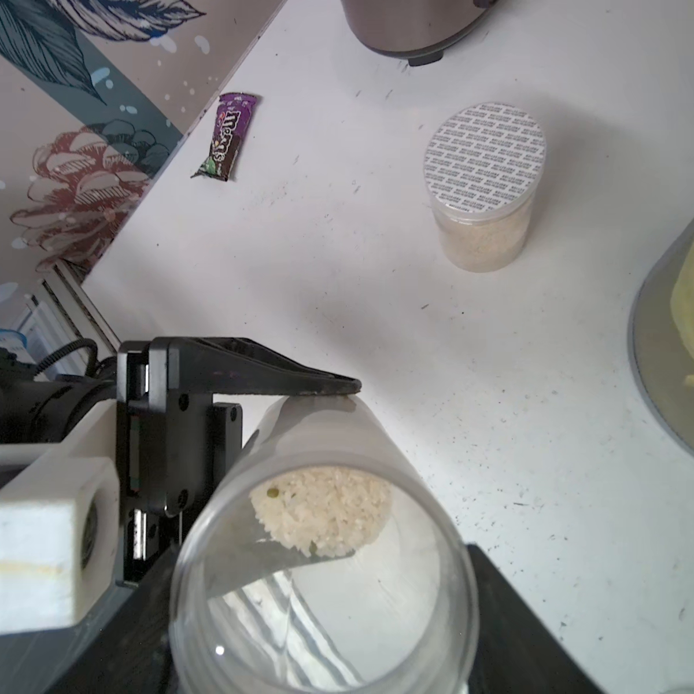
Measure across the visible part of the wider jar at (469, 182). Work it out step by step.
True size ≈ 8.1 cm
Edges: (423, 170), (532, 199)
Apparent size = sqrt((532 - 423)^2 + (199 - 170)^2) = 113 px
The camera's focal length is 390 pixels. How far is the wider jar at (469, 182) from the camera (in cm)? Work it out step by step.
Distance from the camera = focal length * true size / apparent size = 390 * 8.1 / 113 = 28.0 cm
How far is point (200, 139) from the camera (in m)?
0.569
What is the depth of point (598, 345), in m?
0.342
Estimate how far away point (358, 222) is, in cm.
45.0
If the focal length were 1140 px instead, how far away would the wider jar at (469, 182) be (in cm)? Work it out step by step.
Distance from the camera = focal length * true size / apparent size = 1140 * 8.1 / 113 = 81.7 cm
